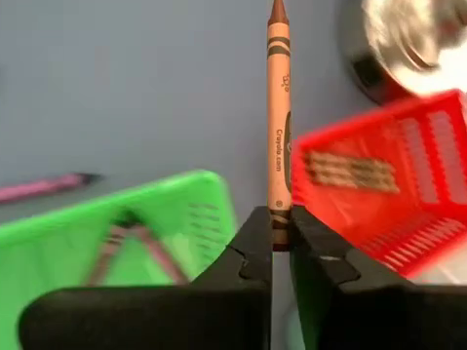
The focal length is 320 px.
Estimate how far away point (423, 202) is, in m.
0.280
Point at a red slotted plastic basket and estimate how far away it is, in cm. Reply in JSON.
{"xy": [405, 224], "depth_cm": 27.1}
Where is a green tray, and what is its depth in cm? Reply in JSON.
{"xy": [21, 258], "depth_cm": 17.9}
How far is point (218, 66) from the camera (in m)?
0.226
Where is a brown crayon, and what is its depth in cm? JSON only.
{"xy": [280, 99], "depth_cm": 10.7}
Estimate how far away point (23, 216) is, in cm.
18.1
